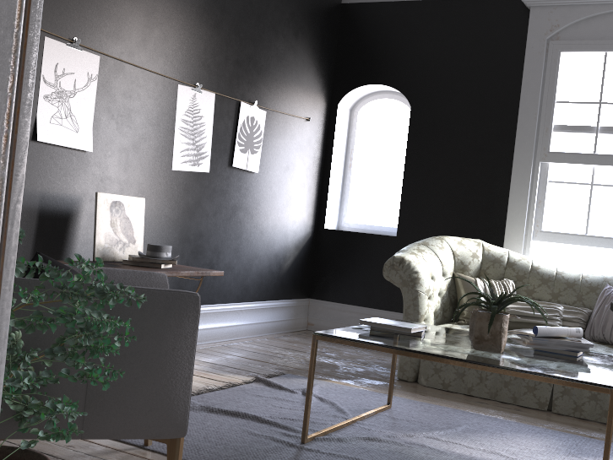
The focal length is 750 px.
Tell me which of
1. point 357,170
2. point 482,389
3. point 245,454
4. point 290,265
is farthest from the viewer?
point 357,170

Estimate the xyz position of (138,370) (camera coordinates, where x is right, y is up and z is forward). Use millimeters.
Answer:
(-595, -500, 2707)

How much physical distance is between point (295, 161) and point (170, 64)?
6.55ft

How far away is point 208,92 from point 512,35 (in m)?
2.96

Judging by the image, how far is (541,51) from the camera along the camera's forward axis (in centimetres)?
671

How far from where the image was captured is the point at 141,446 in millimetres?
3450

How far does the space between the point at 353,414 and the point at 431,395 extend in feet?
3.29

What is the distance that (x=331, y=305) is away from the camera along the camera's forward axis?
7.78 metres

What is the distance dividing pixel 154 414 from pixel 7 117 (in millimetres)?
1876

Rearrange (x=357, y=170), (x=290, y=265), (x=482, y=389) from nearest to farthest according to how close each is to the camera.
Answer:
(x=482, y=389) < (x=290, y=265) < (x=357, y=170)

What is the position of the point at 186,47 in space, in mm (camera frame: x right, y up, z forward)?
(-924, 1407, 5872)

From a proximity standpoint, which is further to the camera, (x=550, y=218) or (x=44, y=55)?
(x=550, y=218)

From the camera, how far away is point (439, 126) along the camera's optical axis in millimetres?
7310

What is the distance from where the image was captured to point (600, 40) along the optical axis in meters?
6.50

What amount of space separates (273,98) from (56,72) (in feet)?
8.23

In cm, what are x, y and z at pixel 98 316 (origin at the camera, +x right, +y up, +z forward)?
(-59, -25, 217)

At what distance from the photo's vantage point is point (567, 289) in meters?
5.97

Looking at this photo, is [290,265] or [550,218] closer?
[550,218]

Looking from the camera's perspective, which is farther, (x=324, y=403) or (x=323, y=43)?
(x=323, y=43)

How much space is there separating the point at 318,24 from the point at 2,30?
267 inches

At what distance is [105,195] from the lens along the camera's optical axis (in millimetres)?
4908

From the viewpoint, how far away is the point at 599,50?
255 inches

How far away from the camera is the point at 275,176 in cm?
715
